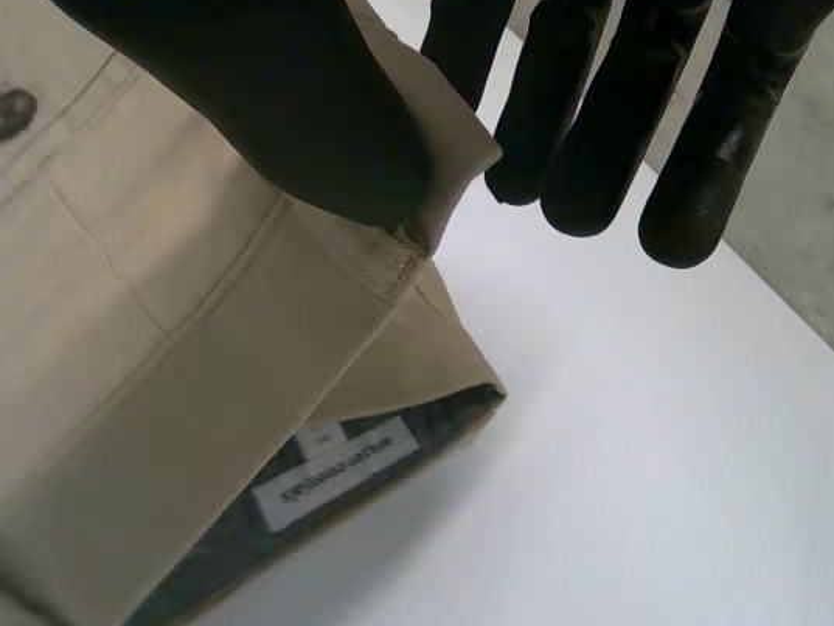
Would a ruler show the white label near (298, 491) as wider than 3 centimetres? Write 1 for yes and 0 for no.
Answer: 0
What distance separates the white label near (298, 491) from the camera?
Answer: It's about 9 inches away.
